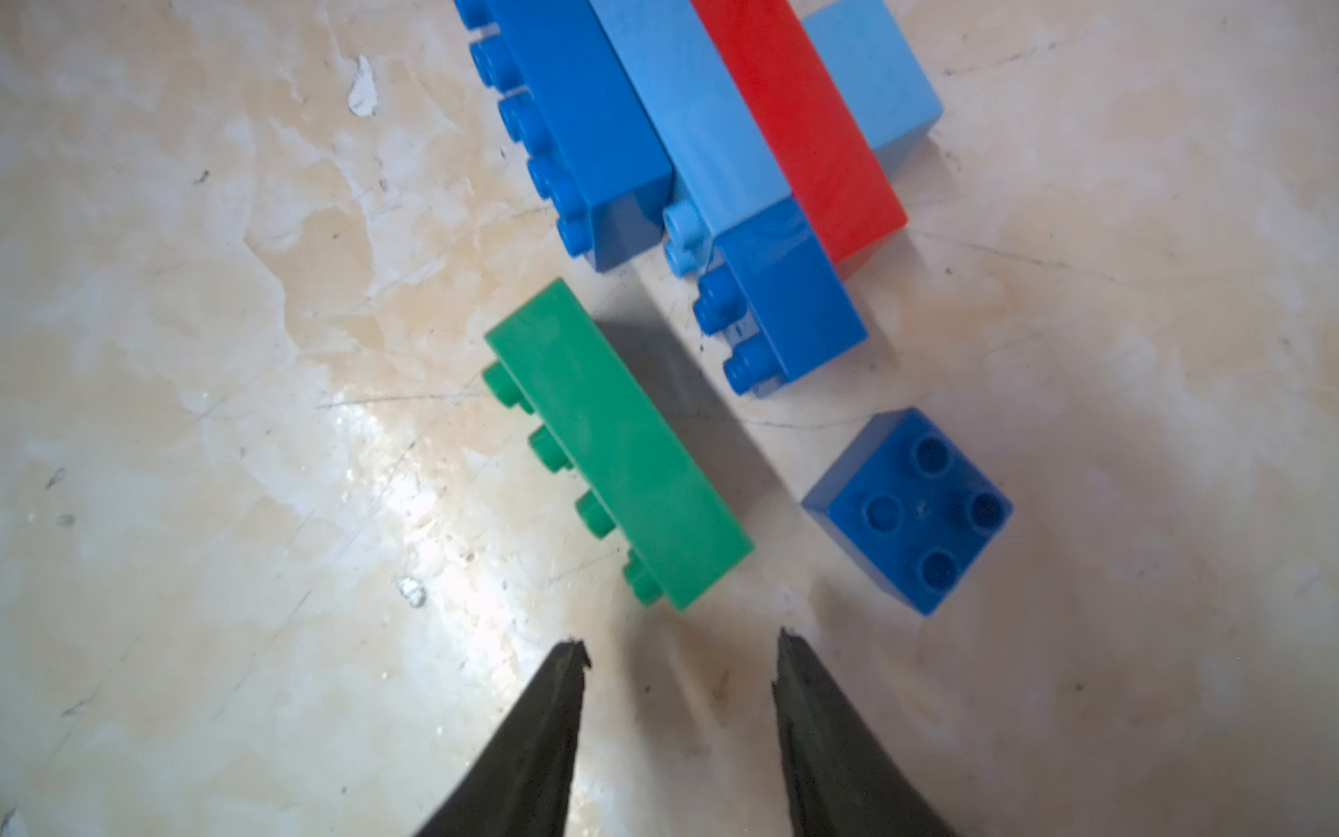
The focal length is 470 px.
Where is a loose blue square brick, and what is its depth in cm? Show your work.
Location: (909, 508)
Endpoints: (856, 561), (962, 455)
Apparent size = √((962 - 856)² + (561 - 455)²) = 150 px
Actual size ≈ 3.3 cm
Distance = focal length × actual size / apparent size = 470 × 3.3 / 150 = 10.3 cm
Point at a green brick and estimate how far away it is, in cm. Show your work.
Location: (616, 441)
Endpoints: (512, 314), (709, 587)
Apparent size = √((709 - 512)² + (587 - 314)²) = 337 px
Actual size ≈ 6.6 cm
Distance = focal length × actual size / apparent size = 470 × 6.6 / 337 = 9.2 cm
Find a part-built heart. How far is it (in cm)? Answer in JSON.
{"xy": [710, 123], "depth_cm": 10.1}
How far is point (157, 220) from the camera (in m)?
0.12
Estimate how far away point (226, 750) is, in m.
0.11
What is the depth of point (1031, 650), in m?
0.12
